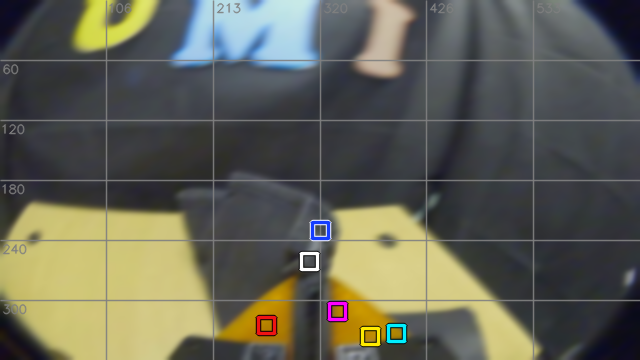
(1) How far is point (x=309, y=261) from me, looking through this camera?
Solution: 12.8 centimeters.
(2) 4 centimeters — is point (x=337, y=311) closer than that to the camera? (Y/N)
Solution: N.
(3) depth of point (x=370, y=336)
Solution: 7.4 centimeters.
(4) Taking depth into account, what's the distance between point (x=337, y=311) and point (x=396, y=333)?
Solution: 3.1 centimeters.
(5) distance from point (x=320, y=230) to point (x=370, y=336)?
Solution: 8.8 centimeters.
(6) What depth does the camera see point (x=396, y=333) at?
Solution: 7.3 centimeters.
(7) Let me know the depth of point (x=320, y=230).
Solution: 15.1 centimeters.
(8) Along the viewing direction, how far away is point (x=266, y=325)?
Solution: 7.8 centimeters.
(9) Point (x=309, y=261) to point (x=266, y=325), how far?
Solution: 5.5 centimeters.
